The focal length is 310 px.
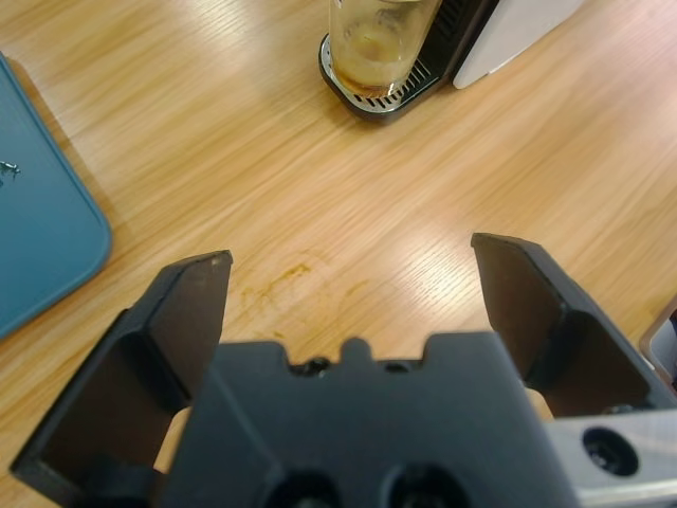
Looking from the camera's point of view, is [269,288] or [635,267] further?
[635,267]

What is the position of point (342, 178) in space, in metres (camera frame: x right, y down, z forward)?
(-0.003, -0.080, 0.261)

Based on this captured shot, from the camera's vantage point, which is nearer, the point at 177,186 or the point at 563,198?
the point at 177,186

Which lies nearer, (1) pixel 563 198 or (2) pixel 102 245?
(2) pixel 102 245

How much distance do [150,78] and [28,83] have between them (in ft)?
0.326

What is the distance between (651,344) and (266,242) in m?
0.341

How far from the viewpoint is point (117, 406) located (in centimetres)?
6.7

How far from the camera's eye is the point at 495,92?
288 millimetres

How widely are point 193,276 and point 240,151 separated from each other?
195 mm

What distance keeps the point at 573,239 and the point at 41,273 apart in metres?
0.427

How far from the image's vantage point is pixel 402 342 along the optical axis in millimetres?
249

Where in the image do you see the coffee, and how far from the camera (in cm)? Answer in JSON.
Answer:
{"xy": [368, 64], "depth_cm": 21.6}

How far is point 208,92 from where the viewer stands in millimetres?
257

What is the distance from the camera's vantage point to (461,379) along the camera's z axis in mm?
50

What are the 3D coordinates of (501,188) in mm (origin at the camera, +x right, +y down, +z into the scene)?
(137, -75, 276)

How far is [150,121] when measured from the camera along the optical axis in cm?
24.9

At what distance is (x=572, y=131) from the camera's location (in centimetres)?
29.1

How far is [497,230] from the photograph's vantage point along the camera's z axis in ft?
0.887
